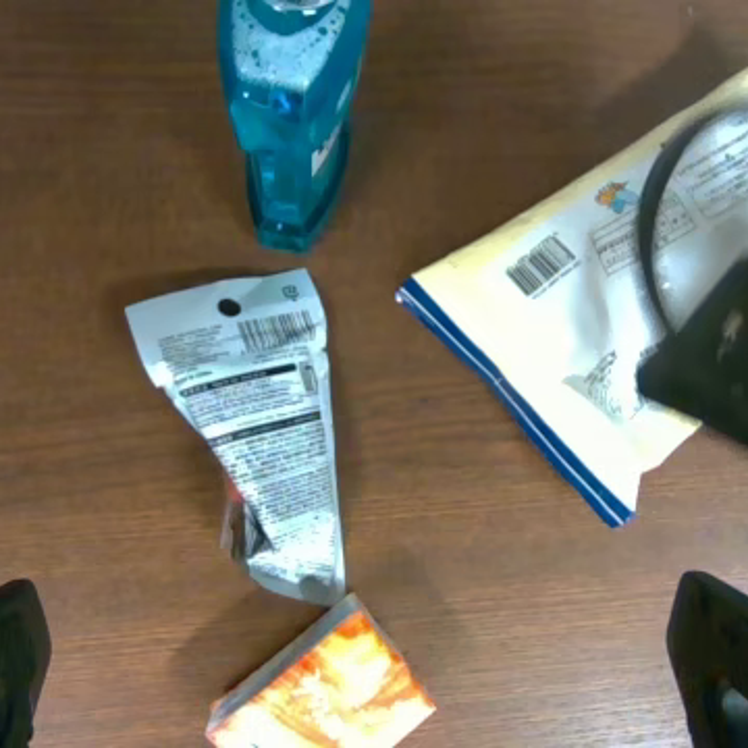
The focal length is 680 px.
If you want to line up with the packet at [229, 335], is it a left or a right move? left
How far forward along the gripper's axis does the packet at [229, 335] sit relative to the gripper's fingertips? 17.9 cm
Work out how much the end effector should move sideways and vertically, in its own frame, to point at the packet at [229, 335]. left 5.3 cm, then down 3.3 cm
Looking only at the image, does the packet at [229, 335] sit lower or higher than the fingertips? higher
